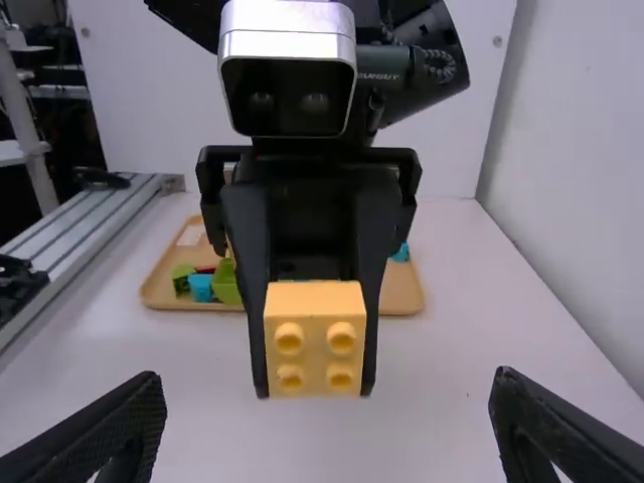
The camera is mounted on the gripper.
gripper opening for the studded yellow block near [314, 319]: 3.0 cm.
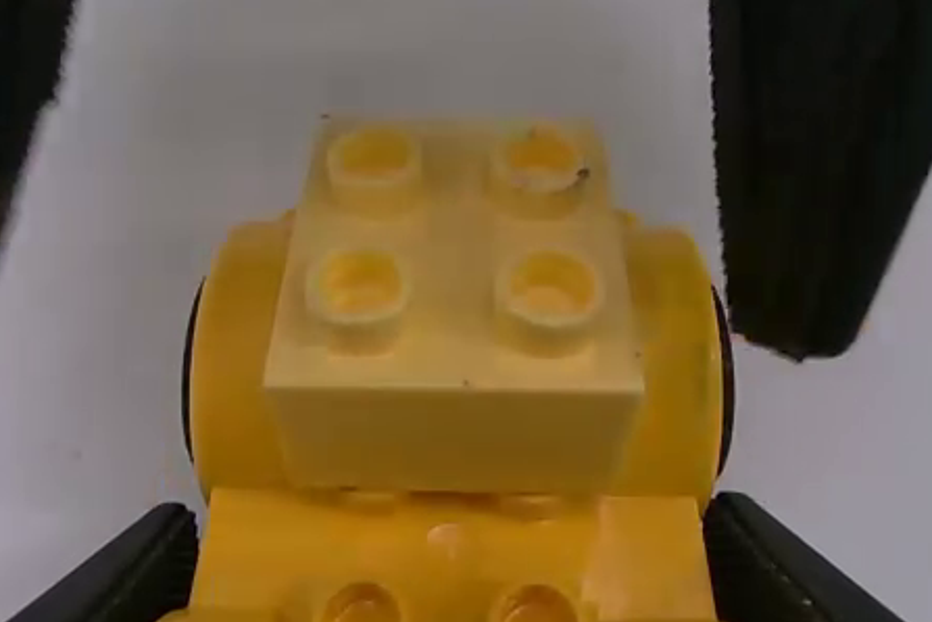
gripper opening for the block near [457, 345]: 3.0 cm.
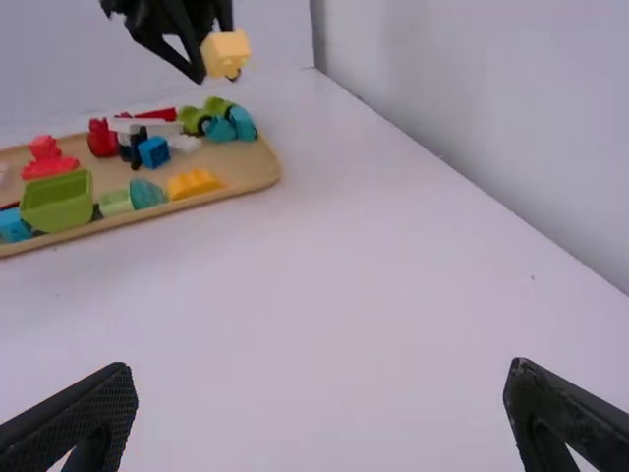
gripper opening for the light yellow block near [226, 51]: 3.8 cm.
